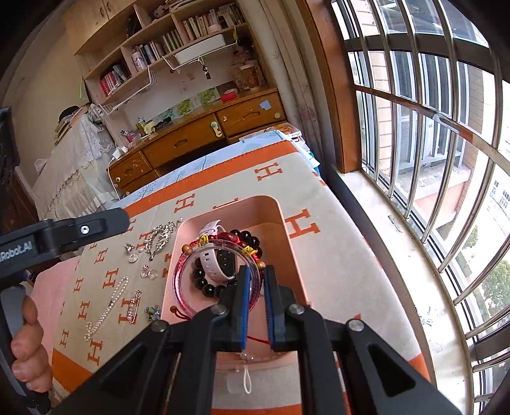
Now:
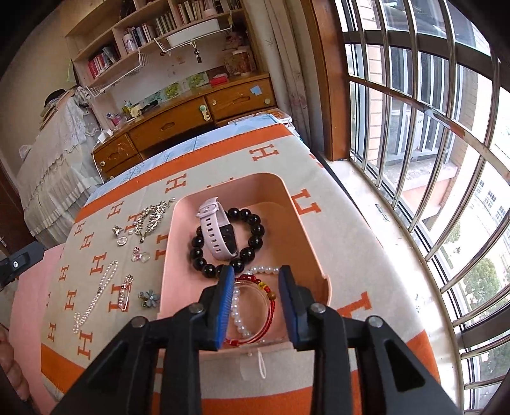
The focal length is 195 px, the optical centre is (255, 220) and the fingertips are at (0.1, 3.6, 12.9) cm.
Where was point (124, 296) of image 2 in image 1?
[133, 310]
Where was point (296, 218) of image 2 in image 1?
[287, 243]
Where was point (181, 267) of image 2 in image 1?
[182, 286]
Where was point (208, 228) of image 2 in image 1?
[205, 253]
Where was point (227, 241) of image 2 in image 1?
[225, 263]
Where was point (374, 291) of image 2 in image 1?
[368, 312]
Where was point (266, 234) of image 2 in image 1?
[264, 255]
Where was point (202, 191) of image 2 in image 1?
[206, 213]
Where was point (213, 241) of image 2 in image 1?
[208, 265]
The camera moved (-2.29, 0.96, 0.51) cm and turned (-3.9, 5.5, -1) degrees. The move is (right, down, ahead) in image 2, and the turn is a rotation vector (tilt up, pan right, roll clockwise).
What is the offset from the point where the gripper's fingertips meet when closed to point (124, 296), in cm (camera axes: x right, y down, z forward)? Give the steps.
In image 1: (133, 310)
Lens distortion: too large to triangulate
Depth ≈ 20.2 cm
Right of the camera ≈ -17.4 cm
Down from the camera ≈ 10.2 cm
From the fingertips = (right, down, depth) - fingertips = (-17.4, 10.2, 20.2) - (0.1, 3.6, 12.9) = (-17.5, 6.6, 7.3) cm
Between the fingers? no
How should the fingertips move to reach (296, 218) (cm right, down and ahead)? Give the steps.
In image 1: (287, 243)
Lens distortion: small
Without the rotation = (287, 243) rotated by (3.9, -5.5, 1) degrees = (268, 230)
Shift in x = 268 - 296 = -28 px
Pixels from centre = 268 - 255 = 13 px
Depth = (focal length × move right - pixels from centre × move ahead) / shift = (195 × (-2.29) - 13 × 0.51) / (-28) = (-446.55 - 6.63) / (-28) = -453.18 / (-28) = 16.2 cm
Right of the camera = (x - centre x) × depth / focal length = (296 - 255) × 16.2 / 195 = 3.4 cm
Down from the camera = (y - centre y) × depth / focal length = (218 - 220) × 16.2 / 195 = -0.2 cm
From the fingertips = (right, down, depth) - fingertips = (3.4, -0.2, 16.2) - (0.1, 3.6, 12.9) = (3.3, -3.8, 3.3) cm
Between the fingers? no
